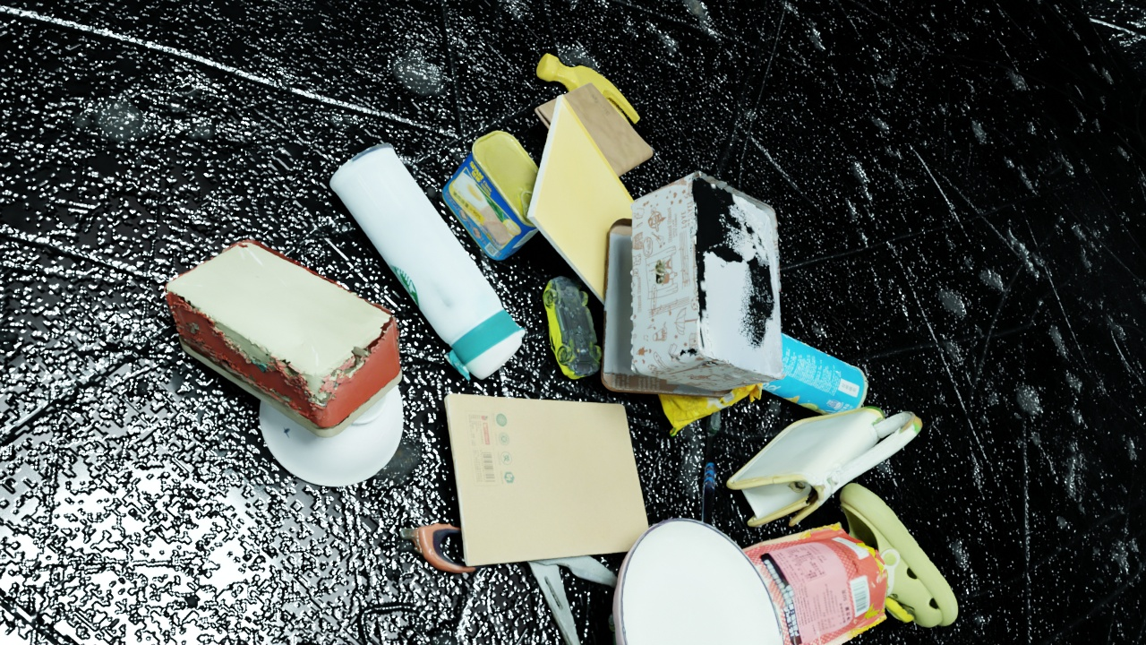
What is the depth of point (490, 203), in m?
0.780
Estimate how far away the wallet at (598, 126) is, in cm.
91.7
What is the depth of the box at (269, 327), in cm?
60.4
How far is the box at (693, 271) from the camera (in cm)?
79.3
